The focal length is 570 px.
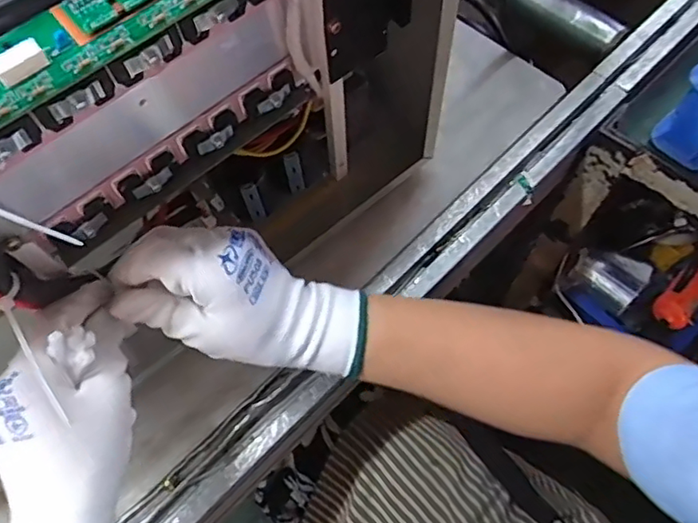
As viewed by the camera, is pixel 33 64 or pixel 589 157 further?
pixel 589 157

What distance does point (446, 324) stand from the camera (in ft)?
1.225

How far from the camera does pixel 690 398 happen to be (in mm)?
314

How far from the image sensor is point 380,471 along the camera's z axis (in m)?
0.573

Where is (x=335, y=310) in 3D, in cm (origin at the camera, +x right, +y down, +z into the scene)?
(-0.9, 3.1, 36.7)

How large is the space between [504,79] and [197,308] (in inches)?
15.06

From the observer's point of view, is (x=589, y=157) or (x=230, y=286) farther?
(x=589, y=157)

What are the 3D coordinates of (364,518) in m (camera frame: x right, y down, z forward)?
(0.014, 0.247, 0.564)

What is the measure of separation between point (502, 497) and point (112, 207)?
1.438ft

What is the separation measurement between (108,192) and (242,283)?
9.5cm

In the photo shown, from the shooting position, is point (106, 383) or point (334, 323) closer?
point (106, 383)

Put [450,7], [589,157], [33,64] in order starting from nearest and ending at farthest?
[33,64] → [450,7] → [589,157]

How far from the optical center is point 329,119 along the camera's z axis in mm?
426

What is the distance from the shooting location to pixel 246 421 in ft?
1.446

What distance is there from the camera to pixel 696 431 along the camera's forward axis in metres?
0.295

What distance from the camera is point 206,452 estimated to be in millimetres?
432

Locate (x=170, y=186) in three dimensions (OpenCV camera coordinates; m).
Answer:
(-0.111, -0.047, 0.346)

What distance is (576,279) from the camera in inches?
31.05

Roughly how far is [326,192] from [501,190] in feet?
0.513

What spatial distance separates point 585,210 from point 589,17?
8.11 inches

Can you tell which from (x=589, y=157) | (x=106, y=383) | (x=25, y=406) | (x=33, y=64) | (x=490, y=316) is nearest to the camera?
(x=33, y=64)

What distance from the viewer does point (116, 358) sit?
31.9cm

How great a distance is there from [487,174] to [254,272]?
27.2 cm
